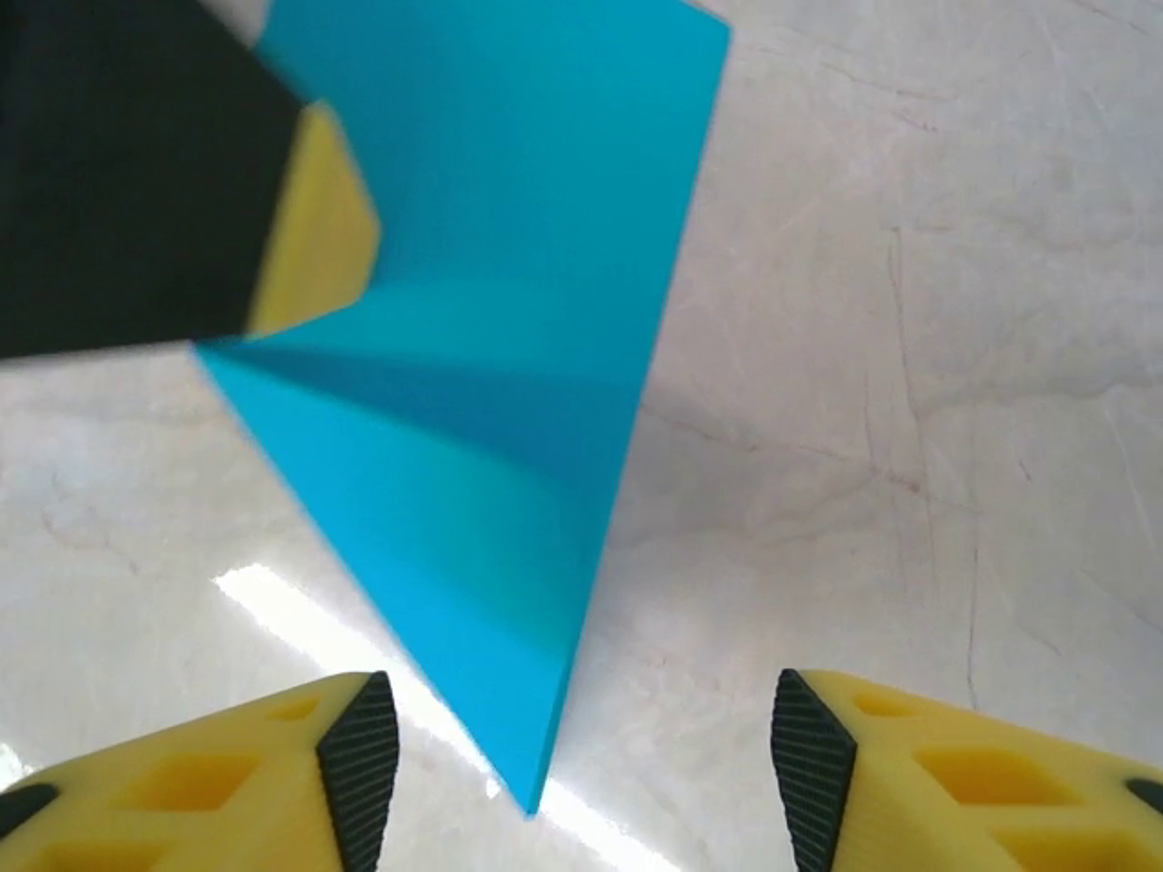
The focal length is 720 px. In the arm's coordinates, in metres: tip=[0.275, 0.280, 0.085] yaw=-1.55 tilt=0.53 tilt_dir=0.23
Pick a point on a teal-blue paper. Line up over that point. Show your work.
Teal-blue paper: pixel (446, 422)
Spot straight below the gripper: (621, 606)
Offset right in the picture ≈ -0.037 m
Offset up in the picture ≈ 0.043 m
Picture right, in the arm's axes = (cos(yaw), sin(yaw)) = (cos(-1.55), sin(-1.55)) = (0.021, -1.000)
Picture up, in the arm's axes = (-sin(yaw), cos(yaw)) = (1.000, 0.021)
Move = offset right × picture right + offset up × picture up = -0.037 × (0.021, -1.000) + 0.043 × (1.000, 0.021) = (0.042, 0.038) m
Goal = tip + move = (0.275, 0.280) + (0.042, 0.038) = (0.317, 0.318) m
Distance to move = √(0.042² + 0.038²) = 0.057 m
Already lined up (within 0.02 m)? 0.057 ≥ 0.02, so no
